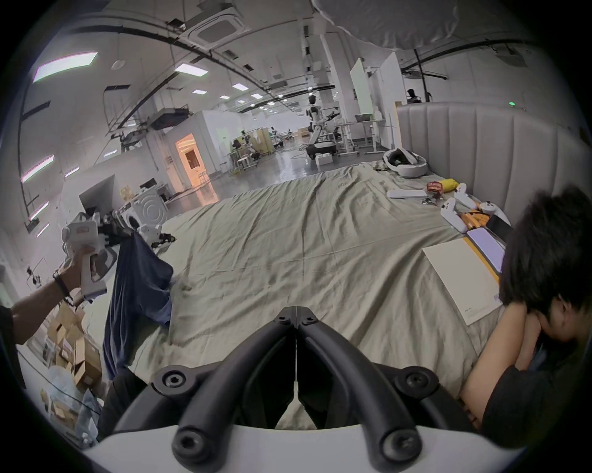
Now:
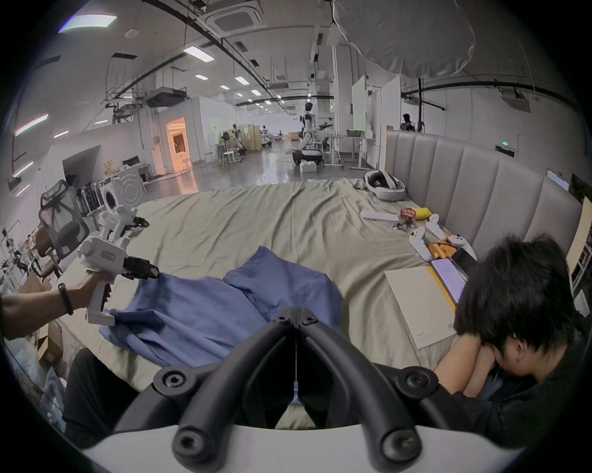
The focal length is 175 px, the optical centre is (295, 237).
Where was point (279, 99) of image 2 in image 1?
[281, 98]
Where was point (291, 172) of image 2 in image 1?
[308, 167]
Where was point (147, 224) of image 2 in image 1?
[174, 239]
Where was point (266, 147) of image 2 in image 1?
[279, 148]
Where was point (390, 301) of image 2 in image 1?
[433, 279]
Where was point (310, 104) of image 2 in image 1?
[313, 97]
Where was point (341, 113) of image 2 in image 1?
[345, 100]
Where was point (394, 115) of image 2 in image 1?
[398, 92]
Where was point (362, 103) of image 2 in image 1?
[364, 86]
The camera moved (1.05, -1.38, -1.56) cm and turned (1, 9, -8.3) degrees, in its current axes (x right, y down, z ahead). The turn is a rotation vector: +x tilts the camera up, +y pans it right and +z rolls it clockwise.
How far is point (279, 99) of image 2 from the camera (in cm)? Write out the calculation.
In image 1: (281, 98)
Lens distortion: too large to triangulate
Depth ≈ 547.9 cm
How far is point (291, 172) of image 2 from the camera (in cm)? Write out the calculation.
In image 1: (308, 167)
Lens distortion: small
With the camera's turn undone = (308, 167) rotated by (-1, -9, 8.3) degrees = (290, 171)
Disparity in x = 290 − 291 = -1 px, too small to triangulate
Depth ≈ 352.1 cm
